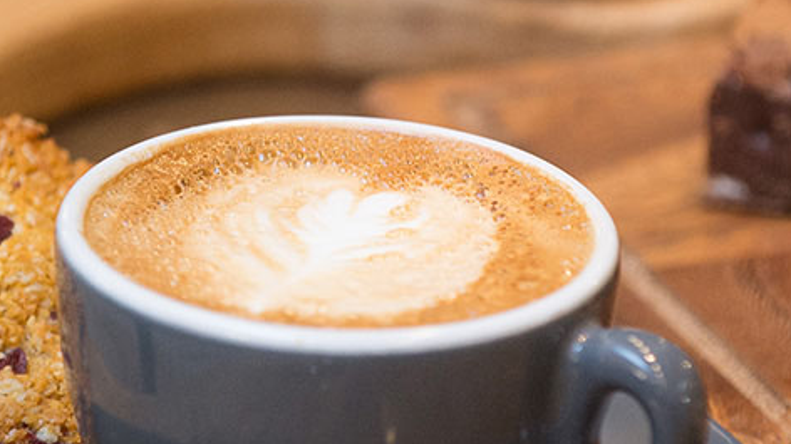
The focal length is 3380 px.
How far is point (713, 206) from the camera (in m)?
0.680
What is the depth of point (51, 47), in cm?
77.8
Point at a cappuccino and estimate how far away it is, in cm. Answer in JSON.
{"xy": [337, 227], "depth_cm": 52.9}
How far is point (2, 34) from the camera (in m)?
0.765
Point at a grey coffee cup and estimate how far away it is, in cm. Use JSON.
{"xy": [359, 429], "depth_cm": 50.3}
